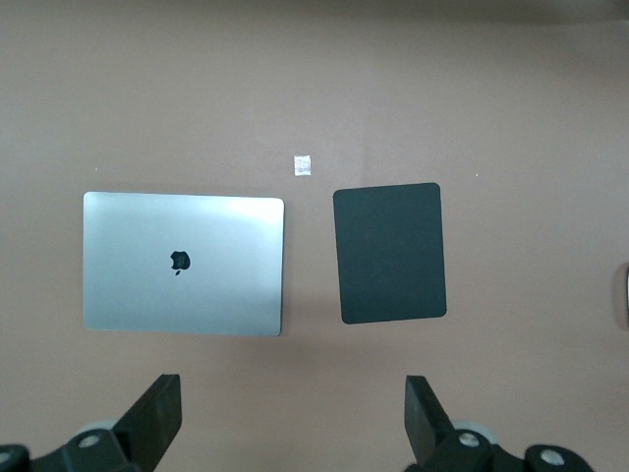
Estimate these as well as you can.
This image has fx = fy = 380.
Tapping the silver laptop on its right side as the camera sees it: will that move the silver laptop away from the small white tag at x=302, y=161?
yes
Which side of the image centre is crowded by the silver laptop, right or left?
left
